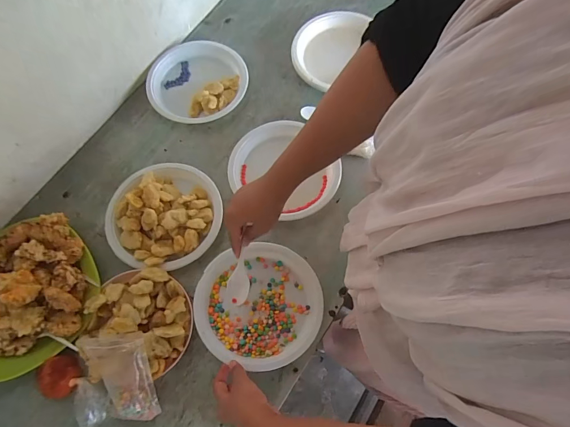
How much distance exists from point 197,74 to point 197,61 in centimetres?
2.6

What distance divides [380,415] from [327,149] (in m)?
0.58

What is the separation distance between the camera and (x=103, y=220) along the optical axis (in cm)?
64.0

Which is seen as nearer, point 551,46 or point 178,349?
point 551,46

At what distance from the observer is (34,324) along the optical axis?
0.51 meters

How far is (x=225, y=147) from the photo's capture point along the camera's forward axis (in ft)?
2.29

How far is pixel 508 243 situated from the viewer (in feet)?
0.58

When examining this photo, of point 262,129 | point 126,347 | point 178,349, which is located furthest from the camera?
point 262,129

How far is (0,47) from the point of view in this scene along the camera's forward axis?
0.48 m

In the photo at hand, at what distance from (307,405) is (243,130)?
0.96 metres

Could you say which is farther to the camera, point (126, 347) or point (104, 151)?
point (104, 151)

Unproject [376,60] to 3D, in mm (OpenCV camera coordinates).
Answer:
(95, -156, 375)

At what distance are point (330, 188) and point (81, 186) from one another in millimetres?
476

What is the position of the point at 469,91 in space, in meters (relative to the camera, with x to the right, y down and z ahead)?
(0.103, -0.067, 0.202)

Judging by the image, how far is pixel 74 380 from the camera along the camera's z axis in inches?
19.92

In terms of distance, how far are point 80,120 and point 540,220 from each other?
0.73 metres

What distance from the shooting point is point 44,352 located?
1.724 feet

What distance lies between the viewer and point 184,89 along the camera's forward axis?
765 millimetres

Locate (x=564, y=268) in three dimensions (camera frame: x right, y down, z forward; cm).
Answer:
(12.5, 2.5, 15.5)

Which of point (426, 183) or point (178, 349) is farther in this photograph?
point (178, 349)

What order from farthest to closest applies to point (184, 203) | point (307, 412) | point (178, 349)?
1. point (307, 412)
2. point (184, 203)
3. point (178, 349)

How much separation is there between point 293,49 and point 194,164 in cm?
33.1

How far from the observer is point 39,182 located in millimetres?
652
